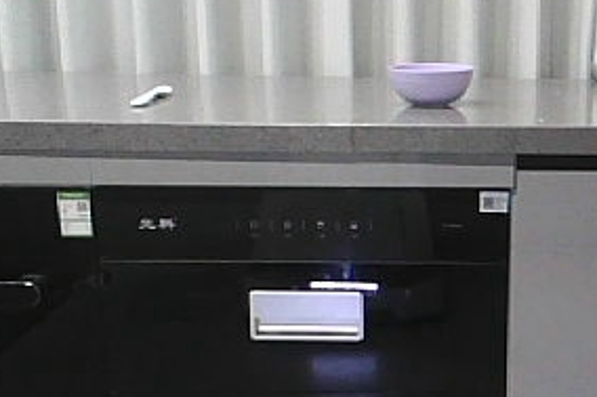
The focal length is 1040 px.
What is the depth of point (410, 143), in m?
1.399
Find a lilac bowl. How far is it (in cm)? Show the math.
Pixel: (429, 85)
Edges: (392, 85), (467, 85)
Apparent size = 467 − 392 = 75 px
Real size ≈ 11.9 cm
Distance = focal length × real size / apparent size = 1040 × 11.9 / 75 = 165.0 cm
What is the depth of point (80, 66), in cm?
203.0
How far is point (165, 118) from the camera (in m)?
1.461
